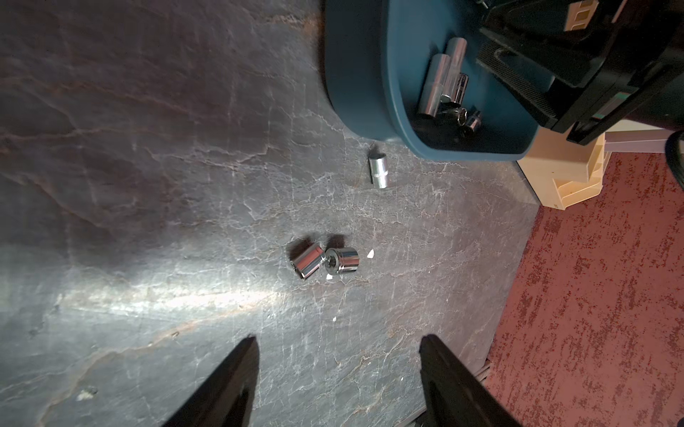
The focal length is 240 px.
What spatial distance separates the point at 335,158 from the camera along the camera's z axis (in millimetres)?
175

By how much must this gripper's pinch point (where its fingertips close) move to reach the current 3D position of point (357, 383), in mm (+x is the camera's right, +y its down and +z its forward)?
(21, 127, 169)

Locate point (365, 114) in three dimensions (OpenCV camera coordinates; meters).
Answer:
(0.015, -0.052, 0.135)

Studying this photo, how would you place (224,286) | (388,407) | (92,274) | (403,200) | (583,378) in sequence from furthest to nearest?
(583,378) → (388,407) → (403,200) → (224,286) → (92,274)

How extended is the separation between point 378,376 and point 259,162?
0.277 m

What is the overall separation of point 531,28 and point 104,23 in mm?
243

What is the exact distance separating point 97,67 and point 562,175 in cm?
56.0

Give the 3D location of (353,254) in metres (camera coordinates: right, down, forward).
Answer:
(0.012, 0.031, 0.187)

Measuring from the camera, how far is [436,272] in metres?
0.327

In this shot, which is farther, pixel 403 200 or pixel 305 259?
pixel 403 200

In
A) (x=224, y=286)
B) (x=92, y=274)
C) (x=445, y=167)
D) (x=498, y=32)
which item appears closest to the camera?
(x=92, y=274)

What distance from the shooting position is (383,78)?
0.340ft

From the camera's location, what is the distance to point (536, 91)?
0.604 ft

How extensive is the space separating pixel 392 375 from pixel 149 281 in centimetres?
30.1

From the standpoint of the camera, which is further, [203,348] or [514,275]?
[514,275]

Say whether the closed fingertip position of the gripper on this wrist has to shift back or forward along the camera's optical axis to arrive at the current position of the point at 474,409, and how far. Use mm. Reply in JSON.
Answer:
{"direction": "back", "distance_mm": 35}

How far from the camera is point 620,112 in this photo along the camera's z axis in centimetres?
14.6

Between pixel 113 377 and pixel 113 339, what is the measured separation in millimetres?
20

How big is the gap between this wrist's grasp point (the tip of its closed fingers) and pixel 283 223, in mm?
86

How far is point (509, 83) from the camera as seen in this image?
0.193m

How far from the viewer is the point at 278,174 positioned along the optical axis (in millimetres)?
150

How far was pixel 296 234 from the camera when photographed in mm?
168

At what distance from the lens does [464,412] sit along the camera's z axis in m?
0.065

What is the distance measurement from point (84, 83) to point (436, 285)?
0.367m

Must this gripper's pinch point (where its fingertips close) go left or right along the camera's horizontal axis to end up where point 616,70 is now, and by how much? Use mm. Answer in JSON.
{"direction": "right", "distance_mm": 148}

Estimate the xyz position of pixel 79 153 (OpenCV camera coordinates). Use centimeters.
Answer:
(-10.3, -2.2, 9.5)
